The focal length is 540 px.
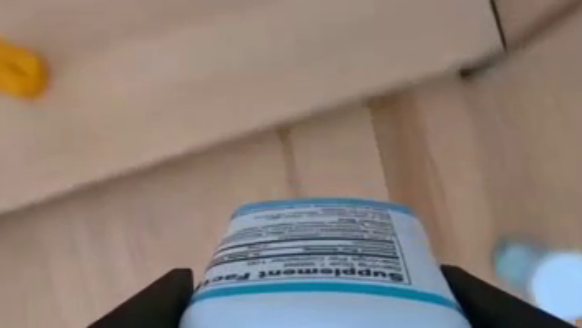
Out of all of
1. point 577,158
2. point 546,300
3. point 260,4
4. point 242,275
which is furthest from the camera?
point 577,158

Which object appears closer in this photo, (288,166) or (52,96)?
(52,96)

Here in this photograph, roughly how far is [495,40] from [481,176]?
74mm

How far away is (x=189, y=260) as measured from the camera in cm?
28.1

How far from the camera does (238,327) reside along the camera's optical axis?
75 millimetres

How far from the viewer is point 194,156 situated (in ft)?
0.924

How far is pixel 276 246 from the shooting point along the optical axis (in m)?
0.095

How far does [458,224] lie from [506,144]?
4.5cm

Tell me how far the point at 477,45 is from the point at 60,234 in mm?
229

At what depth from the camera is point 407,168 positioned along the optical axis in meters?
0.274

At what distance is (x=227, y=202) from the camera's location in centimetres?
28.0

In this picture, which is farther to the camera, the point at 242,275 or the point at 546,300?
the point at 546,300

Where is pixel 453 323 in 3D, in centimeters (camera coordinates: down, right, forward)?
(2.3, 2.4, 7.8)

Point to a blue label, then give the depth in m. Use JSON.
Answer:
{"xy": [321, 247], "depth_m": 0.093}

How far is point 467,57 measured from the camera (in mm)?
226

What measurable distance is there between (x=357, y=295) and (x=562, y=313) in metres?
0.166

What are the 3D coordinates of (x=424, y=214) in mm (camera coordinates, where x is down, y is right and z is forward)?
(26, 67, 273)

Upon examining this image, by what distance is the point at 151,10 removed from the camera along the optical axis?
237 millimetres
